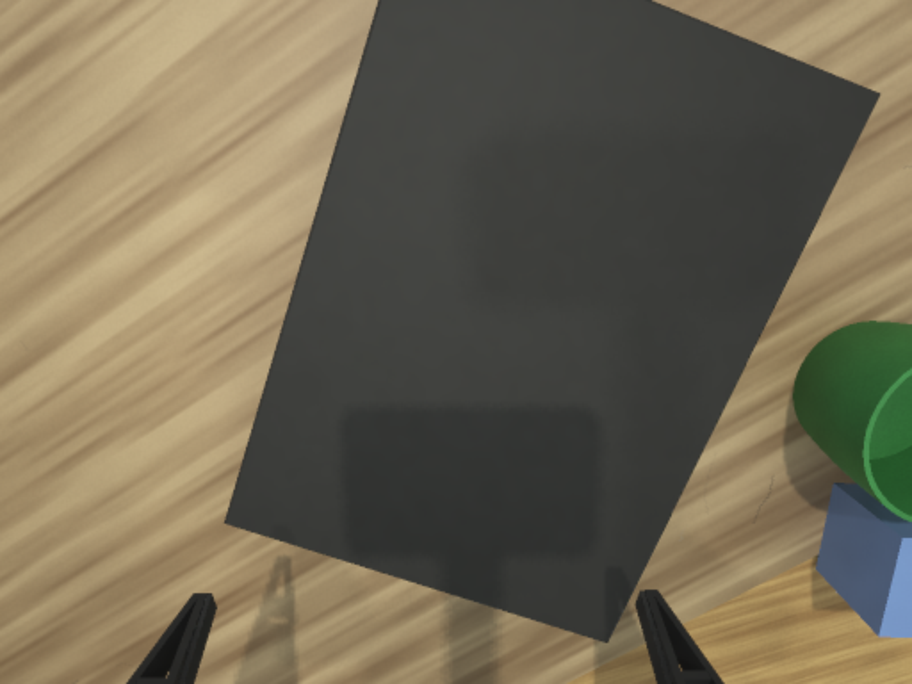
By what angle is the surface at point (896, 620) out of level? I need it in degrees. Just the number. 0
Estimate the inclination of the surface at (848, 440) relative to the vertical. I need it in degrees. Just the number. 2
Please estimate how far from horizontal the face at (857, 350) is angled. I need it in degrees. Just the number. 85
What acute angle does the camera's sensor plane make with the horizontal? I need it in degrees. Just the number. 14
